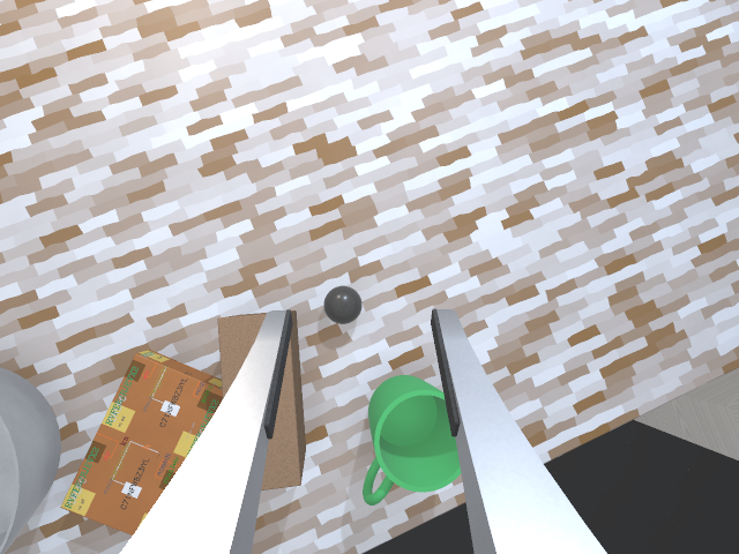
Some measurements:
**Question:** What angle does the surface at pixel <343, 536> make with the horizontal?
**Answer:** 0°.

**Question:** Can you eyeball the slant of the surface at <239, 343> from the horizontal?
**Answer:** 0°.

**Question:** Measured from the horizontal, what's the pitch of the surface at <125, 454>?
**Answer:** 0°.

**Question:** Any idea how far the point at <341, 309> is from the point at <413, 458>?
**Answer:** 17.7 cm.

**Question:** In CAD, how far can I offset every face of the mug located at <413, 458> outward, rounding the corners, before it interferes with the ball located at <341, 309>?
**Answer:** 7.9 cm.

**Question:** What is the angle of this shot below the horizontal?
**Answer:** 83°.

